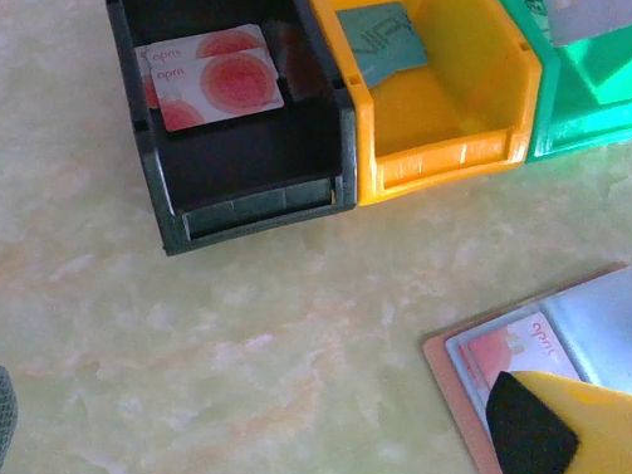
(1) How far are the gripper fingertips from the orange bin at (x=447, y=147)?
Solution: 253mm
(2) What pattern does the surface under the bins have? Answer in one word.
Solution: Marbled
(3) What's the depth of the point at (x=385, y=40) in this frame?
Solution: 381mm
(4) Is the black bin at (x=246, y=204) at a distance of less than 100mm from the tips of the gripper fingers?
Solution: nope
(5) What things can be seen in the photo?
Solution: Three plastic bins, several cards, a card holder and parts of a gripper
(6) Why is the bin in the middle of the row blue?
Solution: The middle bin isn't blue; it is yellow-orange.
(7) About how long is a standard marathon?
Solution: About 42 kilometres
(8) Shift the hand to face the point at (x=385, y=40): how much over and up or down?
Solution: right: 100mm; up: 1mm
